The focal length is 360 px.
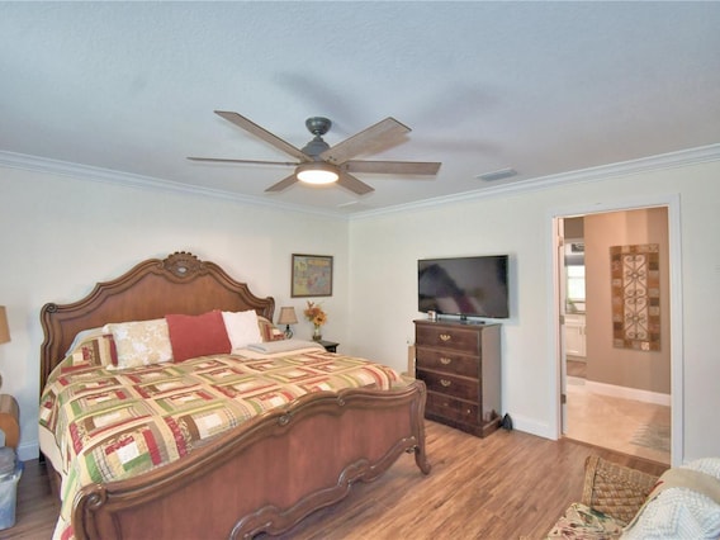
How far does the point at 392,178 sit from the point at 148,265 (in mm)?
2598

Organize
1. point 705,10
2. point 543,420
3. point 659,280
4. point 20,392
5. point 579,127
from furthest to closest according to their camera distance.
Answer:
point 659,280 → point 543,420 → point 20,392 → point 579,127 → point 705,10

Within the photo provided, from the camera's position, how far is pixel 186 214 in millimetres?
3977

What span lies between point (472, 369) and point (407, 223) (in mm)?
2083

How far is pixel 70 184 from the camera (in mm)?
3275

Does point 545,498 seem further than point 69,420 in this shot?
Yes

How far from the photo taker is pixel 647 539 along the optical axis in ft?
3.55

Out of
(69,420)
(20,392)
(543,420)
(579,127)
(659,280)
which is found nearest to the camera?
(69,420)

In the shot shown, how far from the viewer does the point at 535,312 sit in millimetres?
3708

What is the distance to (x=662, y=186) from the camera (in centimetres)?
302

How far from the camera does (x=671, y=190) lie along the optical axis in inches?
118

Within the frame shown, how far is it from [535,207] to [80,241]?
14.4 ft

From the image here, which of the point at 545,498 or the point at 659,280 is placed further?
the point at 659,280

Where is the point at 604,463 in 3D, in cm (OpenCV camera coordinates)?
(150, 119, 226)

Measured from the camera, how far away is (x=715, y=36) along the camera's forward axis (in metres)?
1.54

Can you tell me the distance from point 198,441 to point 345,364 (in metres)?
1.41

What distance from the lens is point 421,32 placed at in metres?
1.52

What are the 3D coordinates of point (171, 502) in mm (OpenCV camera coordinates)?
(-845, 1043, 1621)

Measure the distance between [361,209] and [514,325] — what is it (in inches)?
100

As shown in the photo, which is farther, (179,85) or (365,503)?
(365,503)

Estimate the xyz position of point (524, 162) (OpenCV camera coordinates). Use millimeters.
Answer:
(1408, -920, 3150)

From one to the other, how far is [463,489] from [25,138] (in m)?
4.11

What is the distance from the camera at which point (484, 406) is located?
11.9ft
